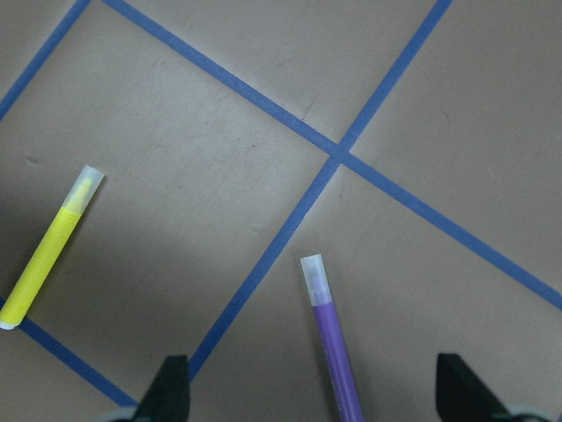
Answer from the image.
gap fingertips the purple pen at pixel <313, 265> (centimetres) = 13.5
